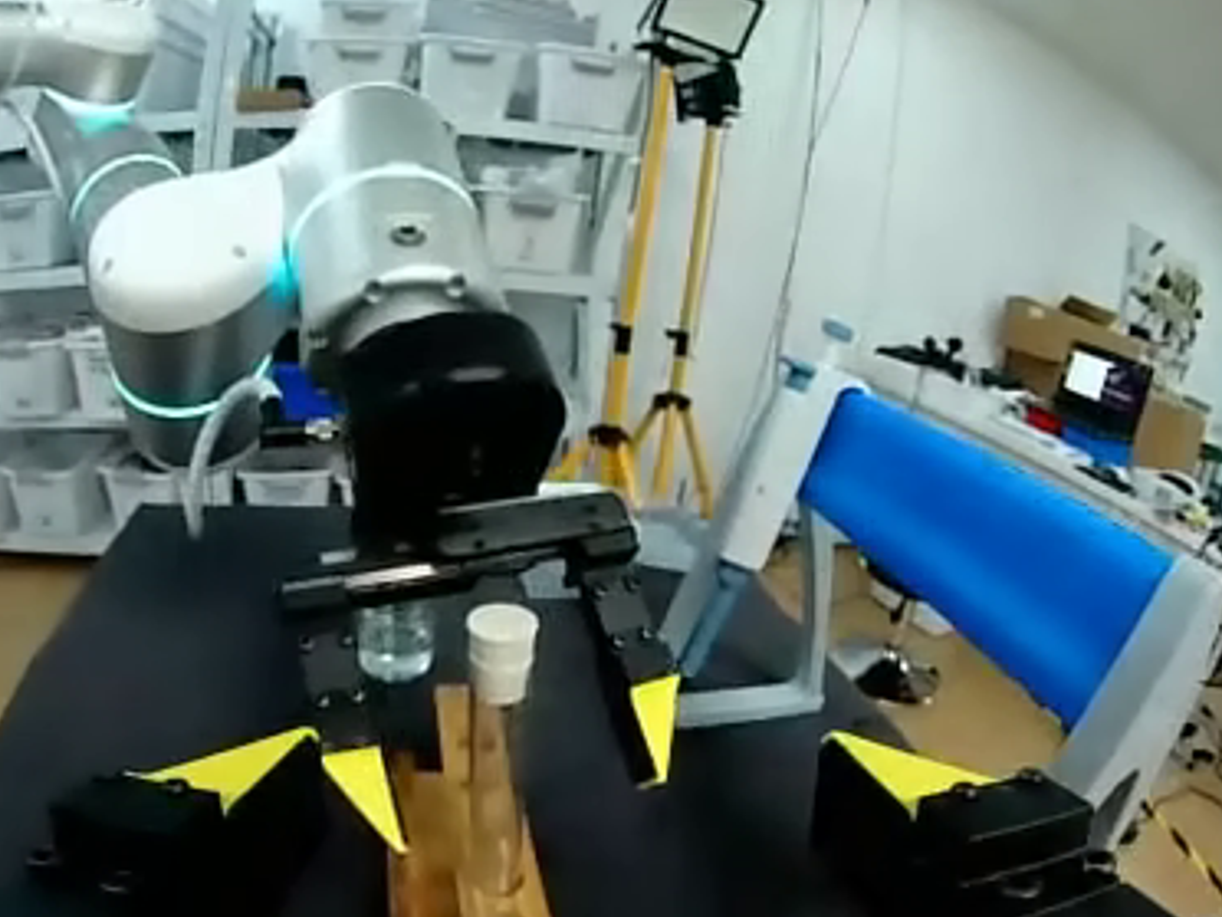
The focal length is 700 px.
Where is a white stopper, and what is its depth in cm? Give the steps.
Position in the image: (500, 632)
Edge pixels: (502, 606), (502, 705)
Apparent span = 705 - 606 = 99 px
Real span ~ 3.1 cm
Distance = focal length * real span / apparent span = 700 * 3.1 / 99 = 21.9 cm
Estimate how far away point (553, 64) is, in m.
1.61
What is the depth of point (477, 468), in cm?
22.3
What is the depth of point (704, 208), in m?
1.96
